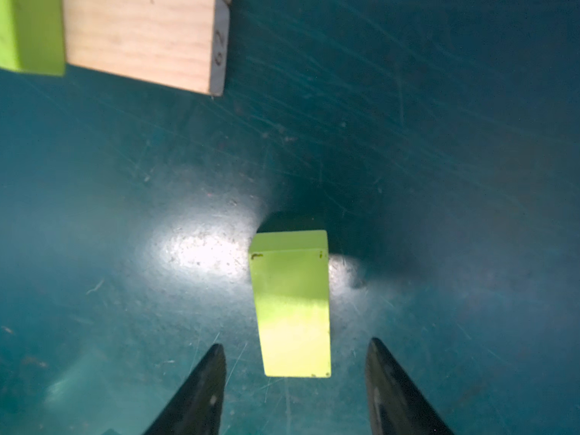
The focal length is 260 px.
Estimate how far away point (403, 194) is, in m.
0.098
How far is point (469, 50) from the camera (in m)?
0.081
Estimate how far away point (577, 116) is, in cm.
8.5
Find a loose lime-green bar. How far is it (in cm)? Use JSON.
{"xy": [293, 308], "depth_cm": 10.1}
